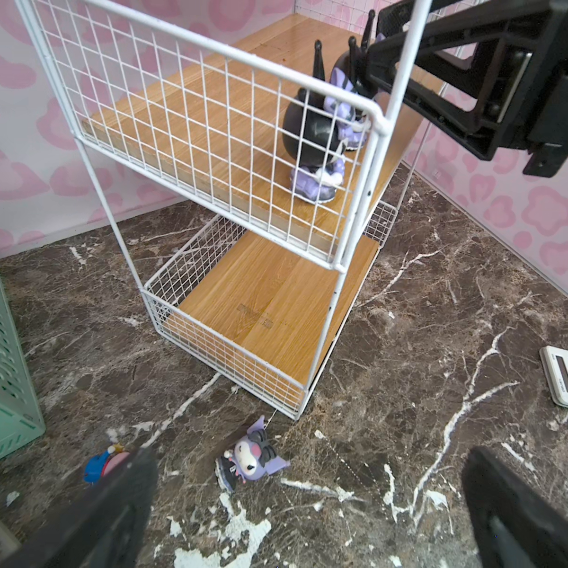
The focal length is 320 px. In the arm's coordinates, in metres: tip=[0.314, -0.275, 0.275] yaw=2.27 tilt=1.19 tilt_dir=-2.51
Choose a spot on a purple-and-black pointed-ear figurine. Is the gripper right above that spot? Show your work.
Purple-and-black pointed-ear figurine: at (252, 460)
Spot straight below the gripper: (257, 539)
Offset right in the image ~ -0.012 m
Offset up in the image ~ 0.054 m
Image right, in the arm's axes = (cos(yaw), sin(yaw)) = (cos(2.27), sin(2.27)) = (-0.644, 0.765)
Image up, in the arm's axes = (-sin(yaw), cos(yaw)) = (-0.765, -0.644)
Move = offset right * image right + offset up * image up = -0.012 * (-0.644, 0.765) + 0.054 * (-0.765, -0.644) = (-0.034, -0.044) m
Target = tip + move = (0.314, -0.275) + (-0.034, -0.044) = (0.280, -0.319) m
Length of the move = sqrt((-0.034)**2 + (-0.044)**2) = 0.056 m
Lined up (within 0.02 m)? 0.056 >= 0.02, so no
